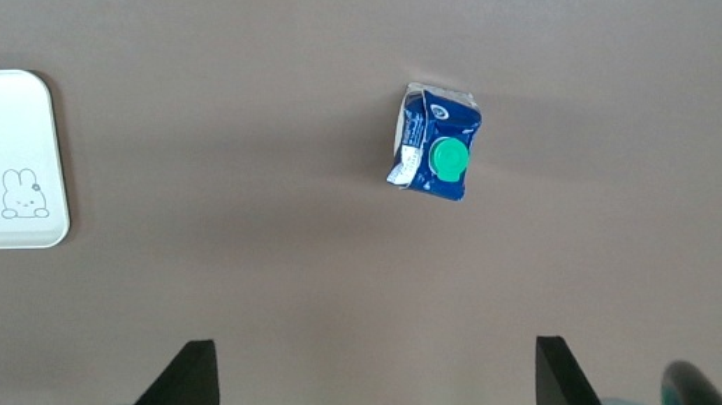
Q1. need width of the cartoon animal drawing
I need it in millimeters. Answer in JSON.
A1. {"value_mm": 49}

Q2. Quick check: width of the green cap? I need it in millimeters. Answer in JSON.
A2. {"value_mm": 32}

